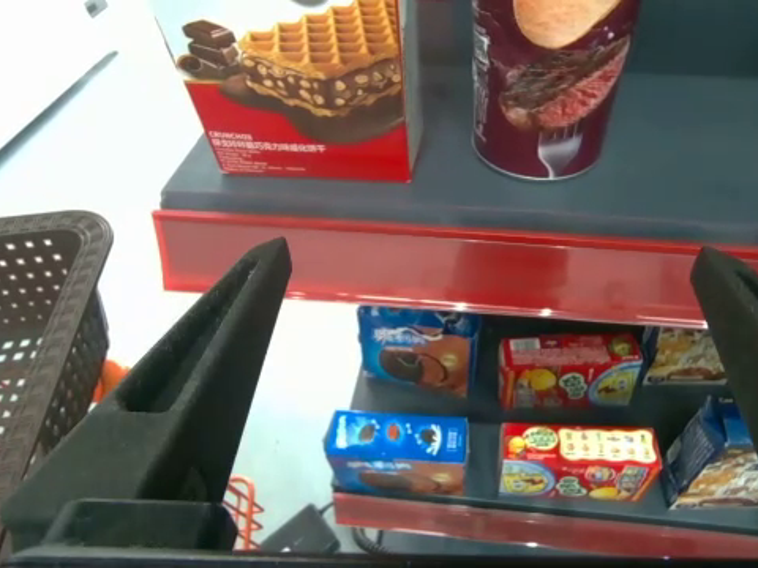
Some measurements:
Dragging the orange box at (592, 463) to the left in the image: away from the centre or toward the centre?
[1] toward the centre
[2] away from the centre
[1] toward the centre
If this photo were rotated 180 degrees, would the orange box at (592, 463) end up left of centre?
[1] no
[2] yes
[2] yes
